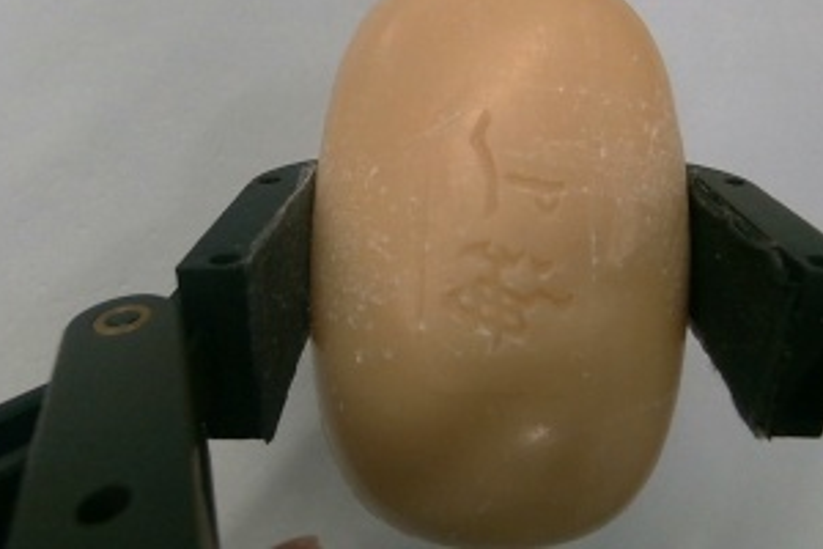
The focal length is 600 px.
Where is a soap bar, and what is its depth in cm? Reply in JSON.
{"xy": [500, 215], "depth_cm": 7.6}
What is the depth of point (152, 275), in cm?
13.6
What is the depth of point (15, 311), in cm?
13.3
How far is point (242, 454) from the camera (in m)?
0.131
